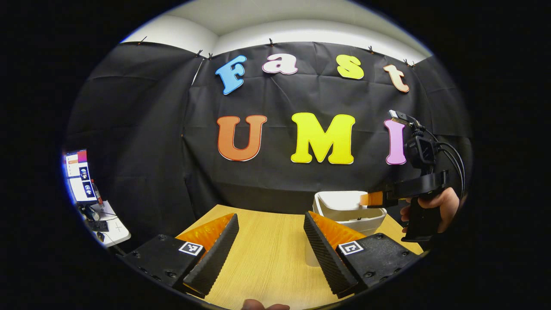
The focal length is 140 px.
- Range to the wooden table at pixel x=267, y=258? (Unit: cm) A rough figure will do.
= 43
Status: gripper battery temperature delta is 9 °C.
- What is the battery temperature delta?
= The gripper battery temperature delta is 9 °C.
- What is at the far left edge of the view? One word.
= Monitor
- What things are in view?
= Gripper jaws, table, white container, colorful letters, black curtain, screen, a hand
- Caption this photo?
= A gripper reaches over a wooden table in front of a black curtain with colorful letters.
